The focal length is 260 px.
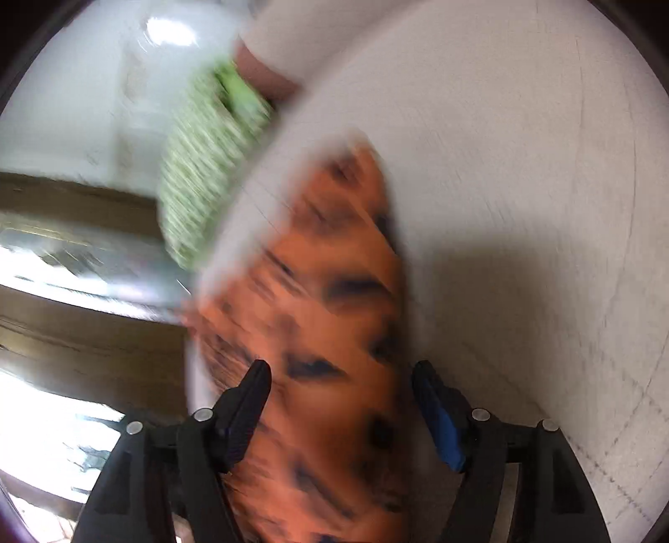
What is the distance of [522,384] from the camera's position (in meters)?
0.088

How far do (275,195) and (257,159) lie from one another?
8.69 inches

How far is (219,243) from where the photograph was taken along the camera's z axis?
0.594 metres

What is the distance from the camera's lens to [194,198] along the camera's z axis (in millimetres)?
506

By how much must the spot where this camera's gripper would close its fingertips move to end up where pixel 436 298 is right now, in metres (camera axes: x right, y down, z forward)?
(0.053, -0.033, 0.005)

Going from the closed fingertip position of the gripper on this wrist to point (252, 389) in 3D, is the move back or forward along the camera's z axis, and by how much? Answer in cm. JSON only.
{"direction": "back", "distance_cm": 3.4}

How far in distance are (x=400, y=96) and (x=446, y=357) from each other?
22.5 cm

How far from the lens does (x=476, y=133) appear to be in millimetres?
124

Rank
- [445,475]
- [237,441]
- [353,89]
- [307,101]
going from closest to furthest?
1. [237,441]
2. [445,475]
3. [353,89]
4. [307,101]

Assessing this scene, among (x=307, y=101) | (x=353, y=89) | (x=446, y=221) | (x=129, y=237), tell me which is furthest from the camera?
(x=129, y=237)

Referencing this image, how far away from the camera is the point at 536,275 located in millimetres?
93

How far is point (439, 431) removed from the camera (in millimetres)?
74

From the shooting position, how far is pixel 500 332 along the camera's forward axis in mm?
103

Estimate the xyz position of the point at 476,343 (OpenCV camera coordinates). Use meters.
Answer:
(0.068, 0.025, 0.111)

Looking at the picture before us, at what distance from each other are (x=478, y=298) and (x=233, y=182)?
1.800ft

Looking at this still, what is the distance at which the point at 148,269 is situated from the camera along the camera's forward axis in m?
0.939

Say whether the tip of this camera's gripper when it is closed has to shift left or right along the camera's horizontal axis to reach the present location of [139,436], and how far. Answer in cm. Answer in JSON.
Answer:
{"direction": "left", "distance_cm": 6.8}

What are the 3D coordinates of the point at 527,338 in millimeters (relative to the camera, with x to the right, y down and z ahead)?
(85, 21, 91)

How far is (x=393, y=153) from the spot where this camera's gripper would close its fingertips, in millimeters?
160

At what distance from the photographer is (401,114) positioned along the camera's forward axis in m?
0.181

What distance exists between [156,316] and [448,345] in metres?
1.176

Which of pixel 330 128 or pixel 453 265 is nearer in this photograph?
pixel 453 265

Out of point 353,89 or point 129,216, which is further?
point 129,216

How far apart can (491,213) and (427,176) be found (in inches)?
2.14

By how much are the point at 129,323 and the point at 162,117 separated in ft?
2.825

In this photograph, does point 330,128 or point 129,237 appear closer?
point 330,128

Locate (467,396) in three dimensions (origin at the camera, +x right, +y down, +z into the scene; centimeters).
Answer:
(6.4, 5.1, 10.8)
